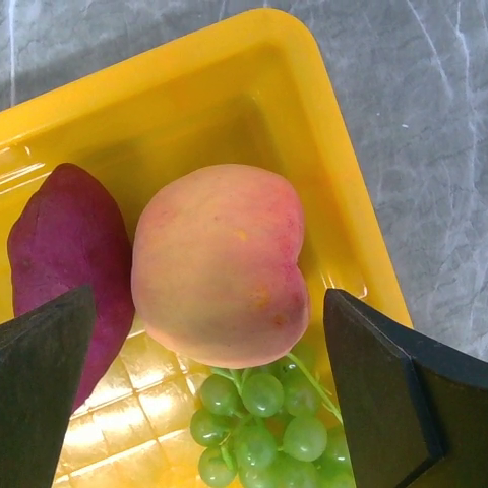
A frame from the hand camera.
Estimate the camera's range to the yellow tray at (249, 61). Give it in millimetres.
The camera is 159 millimetres from the yellow tray at (249, 61).
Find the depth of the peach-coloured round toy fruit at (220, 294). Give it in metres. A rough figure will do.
0.14 metres.
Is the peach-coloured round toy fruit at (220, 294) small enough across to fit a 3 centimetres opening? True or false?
False
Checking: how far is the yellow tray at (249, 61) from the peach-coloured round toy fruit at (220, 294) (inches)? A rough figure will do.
approx 3 inches
